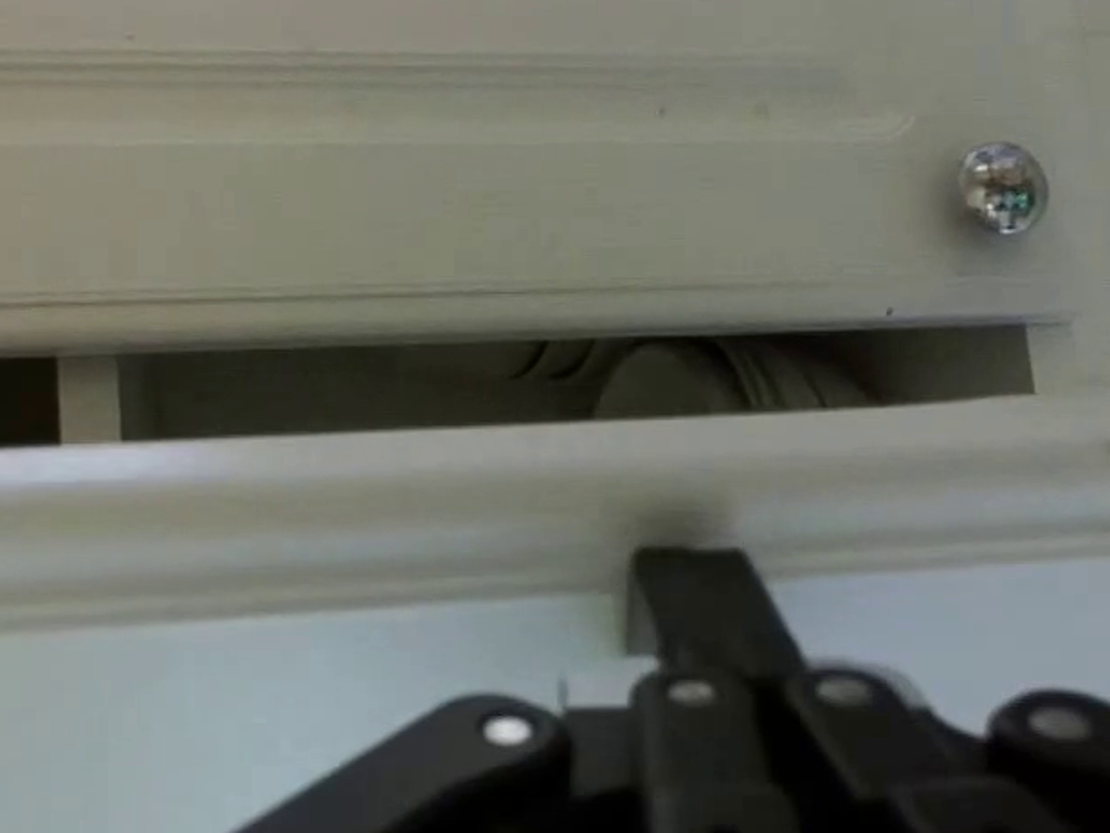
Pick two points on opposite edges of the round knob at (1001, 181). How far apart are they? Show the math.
Actual size ~ 3.2 cm
Edge pixels: (992, 143), (1015, 235)
Apparent size = sqrt((1015 - 992)**2 + (235 - 143)**2) = 95 px
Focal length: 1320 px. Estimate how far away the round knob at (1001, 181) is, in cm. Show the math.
Depth = focal length * actual size / apparent size = 1320 * 3.2 / 95 = 44.5 cm
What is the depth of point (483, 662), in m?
0.181
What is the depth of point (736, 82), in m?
0.433
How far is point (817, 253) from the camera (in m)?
0.430
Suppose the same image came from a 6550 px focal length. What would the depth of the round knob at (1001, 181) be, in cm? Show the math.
Depth = focal length * actual size / apparent size = 6550 * 3.2 / 95 = 220.6 cm
